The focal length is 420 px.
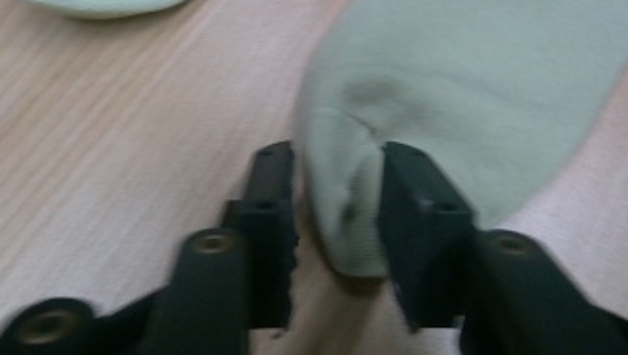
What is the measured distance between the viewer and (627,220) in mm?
113

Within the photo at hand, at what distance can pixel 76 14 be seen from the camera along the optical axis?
0.405ft

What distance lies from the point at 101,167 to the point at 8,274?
0.036m

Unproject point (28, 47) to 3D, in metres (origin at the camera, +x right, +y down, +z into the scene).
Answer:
(-0.092, -0.042, 0.130)

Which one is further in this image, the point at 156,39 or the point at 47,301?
the point at 156,39

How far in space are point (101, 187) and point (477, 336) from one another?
0.328 ft

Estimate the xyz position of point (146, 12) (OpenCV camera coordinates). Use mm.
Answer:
(-55, -54, 134)

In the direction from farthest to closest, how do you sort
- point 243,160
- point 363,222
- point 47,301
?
point 243,160
point 363,222
point 47,301

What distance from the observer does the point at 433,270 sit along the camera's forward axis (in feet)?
0.244

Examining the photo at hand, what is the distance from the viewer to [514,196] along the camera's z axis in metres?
0.113

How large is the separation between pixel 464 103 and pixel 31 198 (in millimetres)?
125

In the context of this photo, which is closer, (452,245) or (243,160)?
(452,245)

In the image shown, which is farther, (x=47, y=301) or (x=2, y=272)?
(x=2, y=272)

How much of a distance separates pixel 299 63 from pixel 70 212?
7.8 centimetres

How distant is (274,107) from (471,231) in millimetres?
70

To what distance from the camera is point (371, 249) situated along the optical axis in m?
0.094

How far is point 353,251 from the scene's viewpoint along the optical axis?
9.5 cm

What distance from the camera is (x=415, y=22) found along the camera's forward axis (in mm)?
132

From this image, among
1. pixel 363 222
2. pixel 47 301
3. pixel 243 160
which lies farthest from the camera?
pixel 243 160

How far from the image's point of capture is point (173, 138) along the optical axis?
0.120 metres

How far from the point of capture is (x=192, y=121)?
0.121 meters

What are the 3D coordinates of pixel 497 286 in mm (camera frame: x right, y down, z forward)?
(26, 16, 62)

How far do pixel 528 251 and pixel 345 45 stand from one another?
0.081 metres
